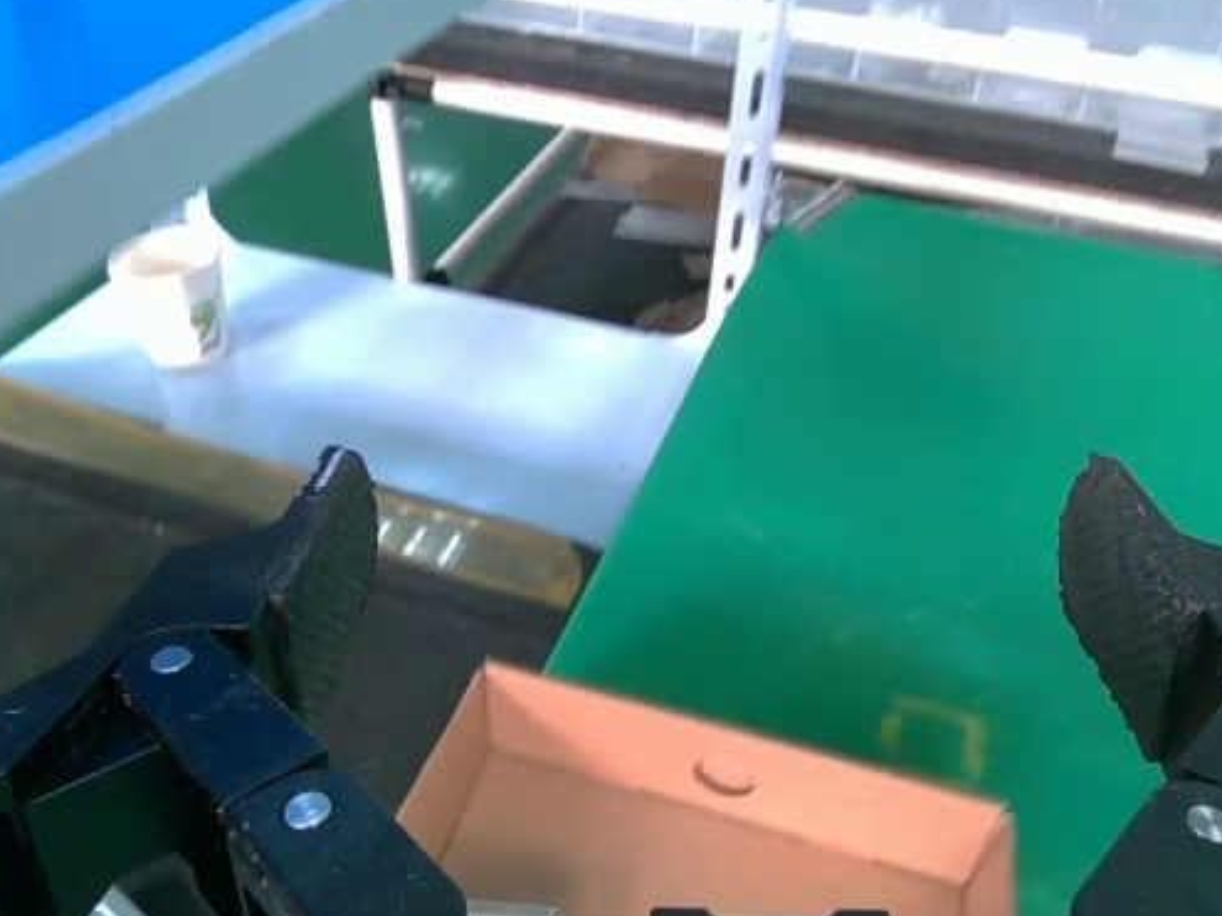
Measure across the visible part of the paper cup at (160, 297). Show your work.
Physical size ≈ 6.7 cm
Edge pixels: (121, 301), (222, 292)
Apparent size = √((222 - 121)² + (301 - 292)²) = 101 px
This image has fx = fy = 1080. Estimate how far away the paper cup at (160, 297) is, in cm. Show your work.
Depth = focal length · physical size / apparent size = 1080 · 6.7 / 101 = 71.6 cm
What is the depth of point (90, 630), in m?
0.499
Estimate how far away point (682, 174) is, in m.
1.727
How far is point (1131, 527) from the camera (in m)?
0.138
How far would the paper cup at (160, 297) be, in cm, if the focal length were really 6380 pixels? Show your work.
Depth = focal length · physical size / apparent size = 6380 · 6.7 / 101 = 423.2 cm
